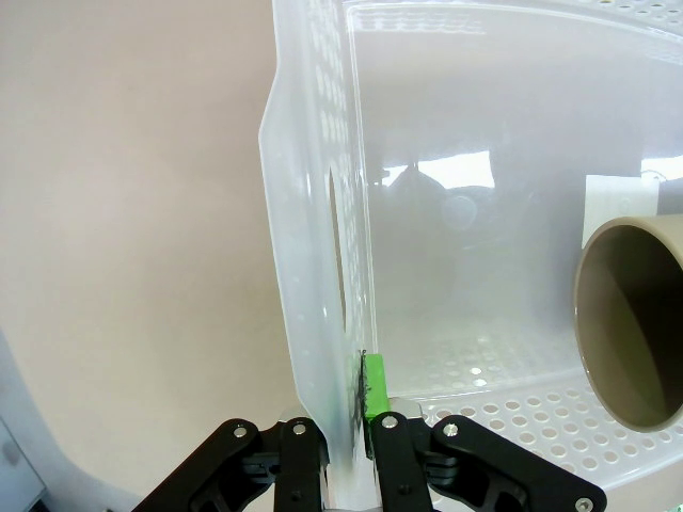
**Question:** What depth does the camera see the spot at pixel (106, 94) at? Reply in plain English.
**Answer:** The camera depth at the spot at pixel (106, 94) is 196 millimetres.

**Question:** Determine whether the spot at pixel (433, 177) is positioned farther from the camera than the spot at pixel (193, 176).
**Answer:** Nope.

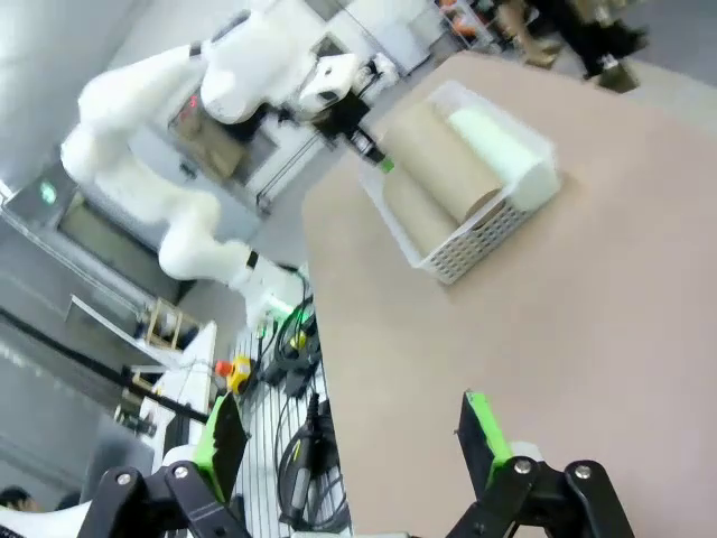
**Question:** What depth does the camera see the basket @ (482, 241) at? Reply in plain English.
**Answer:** The camera depth at the basket @ (482, 241) is 465 millimetres.

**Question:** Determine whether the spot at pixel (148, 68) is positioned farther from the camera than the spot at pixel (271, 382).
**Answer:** Nope.

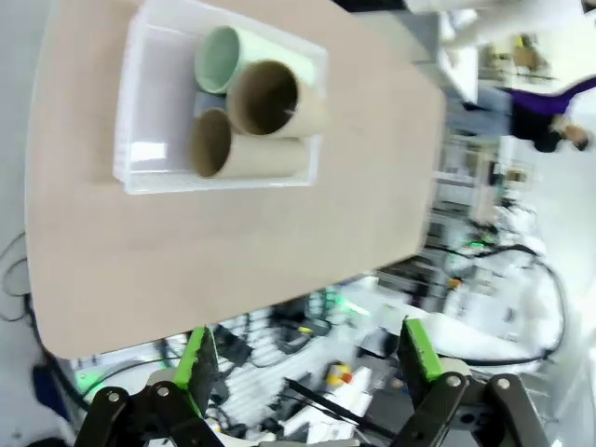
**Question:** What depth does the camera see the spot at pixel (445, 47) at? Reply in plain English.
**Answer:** The camera depth at the spot at pixel (445, 47) is 981 millimetres.

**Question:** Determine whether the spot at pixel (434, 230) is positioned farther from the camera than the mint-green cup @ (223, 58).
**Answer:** Yep.

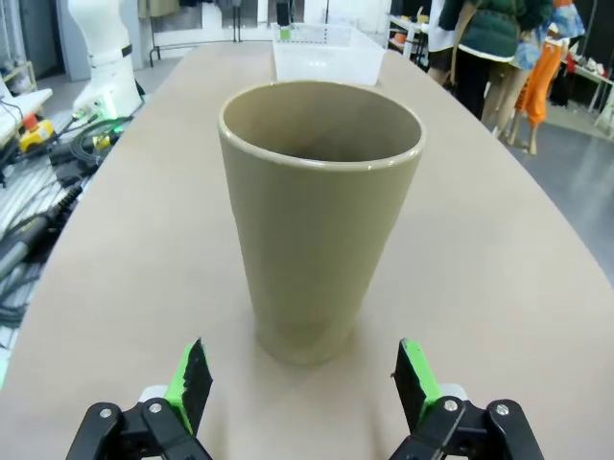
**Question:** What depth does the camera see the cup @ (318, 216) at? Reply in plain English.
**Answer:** The camera depth at the cup @ (318, 216) is 123 millimetres.

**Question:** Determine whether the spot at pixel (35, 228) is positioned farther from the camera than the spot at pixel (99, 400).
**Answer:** Yep.

